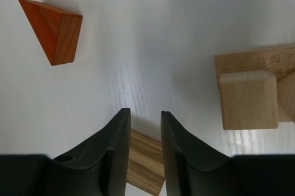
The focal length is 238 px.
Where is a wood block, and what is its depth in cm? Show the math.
Pixel: (249, 99)
Opposite edges: (221, 101), (277, 98)
Apparent size = √((277 − 221)² + (101 − 98)²) = 56 px
Real size ≈ 2.9 cm
Distance = focal length × real size ÷ apparent size = 238 × 2.9 ÷ 56 = 12.3 cm
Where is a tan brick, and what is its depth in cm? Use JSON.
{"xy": [144, 163], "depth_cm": 17.7}
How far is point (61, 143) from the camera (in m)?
0.233
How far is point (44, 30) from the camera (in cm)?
17.9
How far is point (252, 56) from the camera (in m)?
0.155
